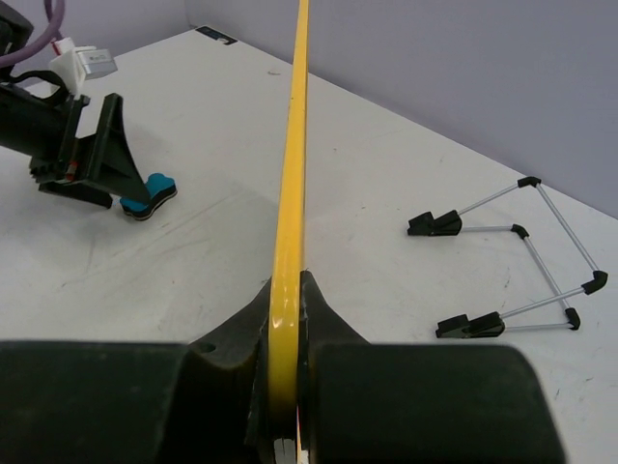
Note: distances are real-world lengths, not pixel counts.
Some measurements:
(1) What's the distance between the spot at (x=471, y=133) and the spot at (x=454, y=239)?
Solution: Estimated: 237 mm.
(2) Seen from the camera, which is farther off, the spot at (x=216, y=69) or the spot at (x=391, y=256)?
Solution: I think the spot at (x=216, y=69).
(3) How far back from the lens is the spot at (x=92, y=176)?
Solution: About 368 mm from the camera.
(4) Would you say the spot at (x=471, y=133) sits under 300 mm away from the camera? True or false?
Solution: False.
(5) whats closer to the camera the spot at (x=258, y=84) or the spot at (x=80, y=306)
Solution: I'd say the spot at (x=80, y=306).
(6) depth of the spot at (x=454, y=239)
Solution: Depth: 504 mm.
